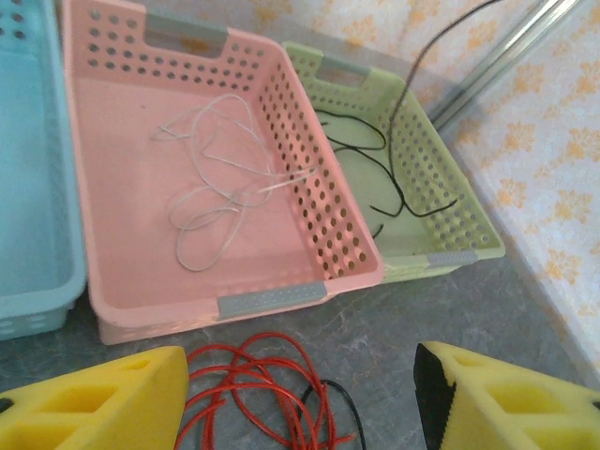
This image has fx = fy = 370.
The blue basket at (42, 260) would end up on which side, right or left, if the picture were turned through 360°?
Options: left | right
left

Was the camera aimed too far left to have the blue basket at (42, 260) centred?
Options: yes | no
no

